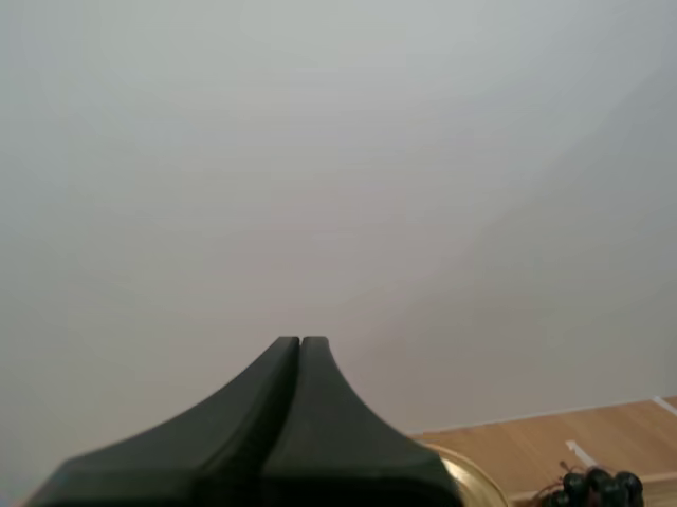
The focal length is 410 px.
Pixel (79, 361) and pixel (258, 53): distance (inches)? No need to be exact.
16
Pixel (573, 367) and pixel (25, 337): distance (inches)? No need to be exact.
27
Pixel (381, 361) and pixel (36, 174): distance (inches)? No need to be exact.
18
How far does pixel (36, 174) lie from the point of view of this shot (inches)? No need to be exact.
17
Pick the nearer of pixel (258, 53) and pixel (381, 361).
pixel (258, 53)
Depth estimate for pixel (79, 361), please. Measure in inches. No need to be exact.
19
